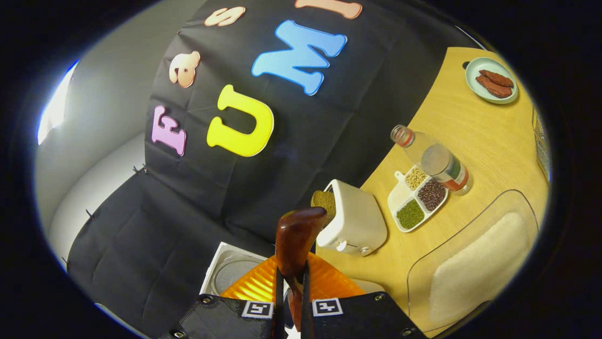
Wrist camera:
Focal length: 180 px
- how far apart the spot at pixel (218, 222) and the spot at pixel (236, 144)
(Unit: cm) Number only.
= 67.1
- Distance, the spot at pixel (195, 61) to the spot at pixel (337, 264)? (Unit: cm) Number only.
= 120.1
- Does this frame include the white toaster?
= yes
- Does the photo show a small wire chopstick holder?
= no
